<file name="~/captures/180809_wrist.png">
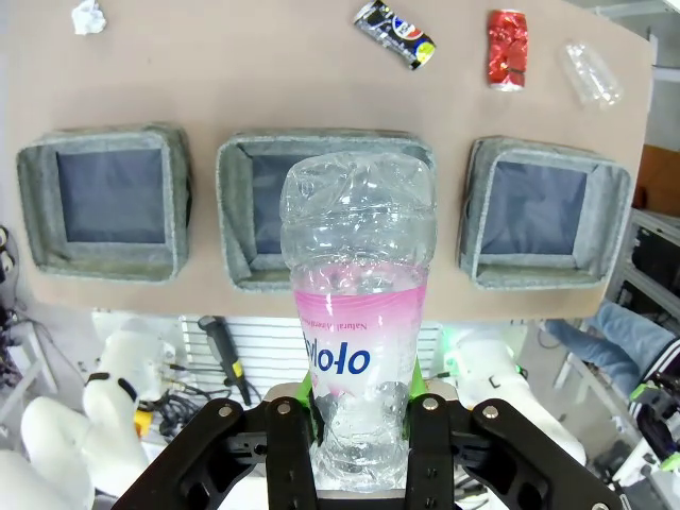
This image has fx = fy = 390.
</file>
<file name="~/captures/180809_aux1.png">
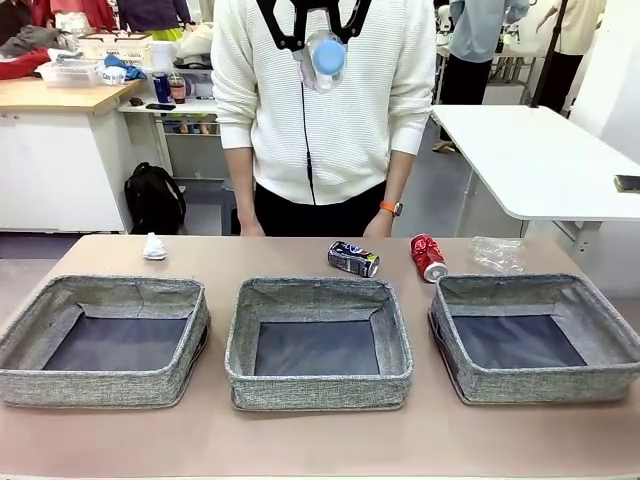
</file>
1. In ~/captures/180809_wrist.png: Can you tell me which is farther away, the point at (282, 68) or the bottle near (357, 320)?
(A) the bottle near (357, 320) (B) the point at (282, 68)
(B) the point at (282, 68)
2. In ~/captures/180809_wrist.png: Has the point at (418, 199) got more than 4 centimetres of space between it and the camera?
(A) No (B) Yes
(B) Yes
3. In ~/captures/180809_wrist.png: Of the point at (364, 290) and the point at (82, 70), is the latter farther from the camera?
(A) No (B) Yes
(B) Yes
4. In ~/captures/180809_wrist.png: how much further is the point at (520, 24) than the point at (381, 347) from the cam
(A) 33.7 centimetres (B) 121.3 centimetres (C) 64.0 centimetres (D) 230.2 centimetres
(A) 33.7 centimetres
